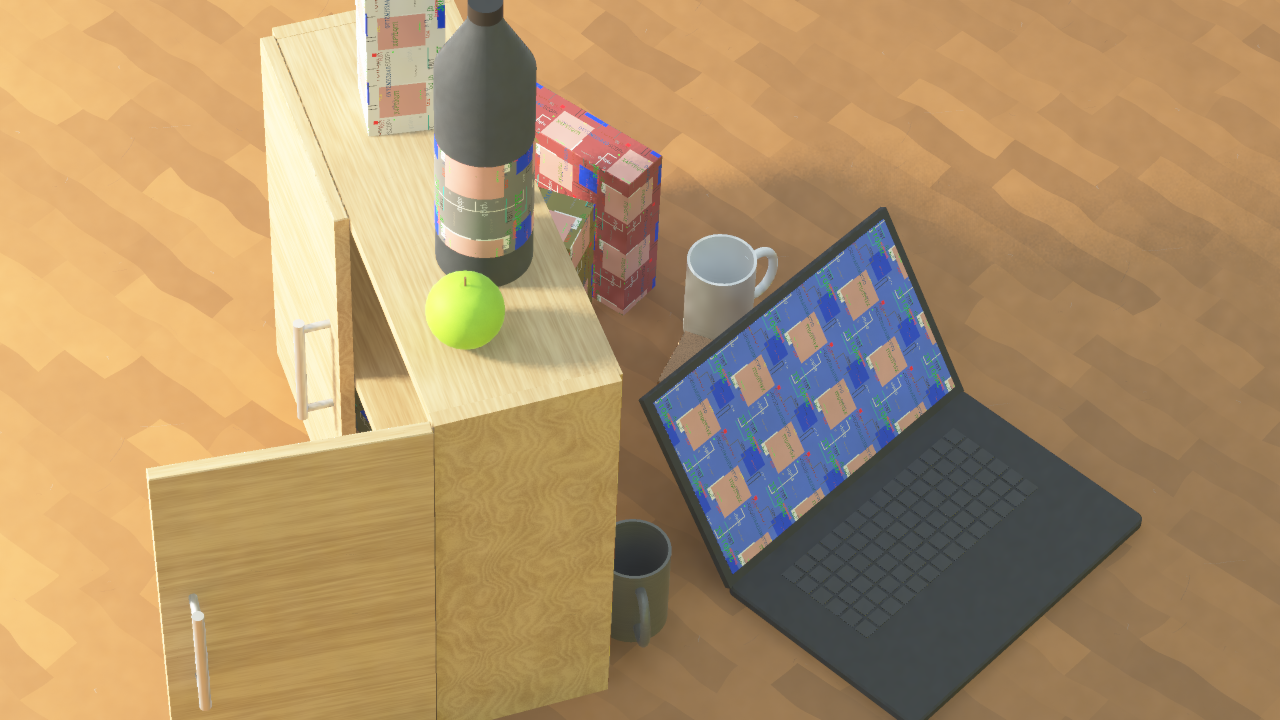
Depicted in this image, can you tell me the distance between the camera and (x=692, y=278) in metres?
3.986

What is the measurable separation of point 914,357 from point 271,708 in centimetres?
77.9

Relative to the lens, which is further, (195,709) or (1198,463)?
(1198,463)

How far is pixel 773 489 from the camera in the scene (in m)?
3.858

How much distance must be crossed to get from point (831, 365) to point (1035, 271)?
0.346 meters

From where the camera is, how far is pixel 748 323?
382.5 cm

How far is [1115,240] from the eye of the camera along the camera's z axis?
4171 millimetres

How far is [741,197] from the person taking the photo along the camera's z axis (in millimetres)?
4193

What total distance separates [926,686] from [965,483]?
258 mm

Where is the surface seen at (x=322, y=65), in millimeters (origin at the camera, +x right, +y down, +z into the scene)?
(-296, -275, 3662)

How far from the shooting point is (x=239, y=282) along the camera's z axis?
13.416 ft

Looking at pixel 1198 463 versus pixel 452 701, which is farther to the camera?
pixel 1198 463

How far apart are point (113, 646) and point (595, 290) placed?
0.653 meters

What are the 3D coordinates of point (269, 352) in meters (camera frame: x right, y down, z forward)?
(-0.381, -0.008, 4.028)

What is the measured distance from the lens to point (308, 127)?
360.8 centimetres

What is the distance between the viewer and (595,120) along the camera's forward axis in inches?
156.88
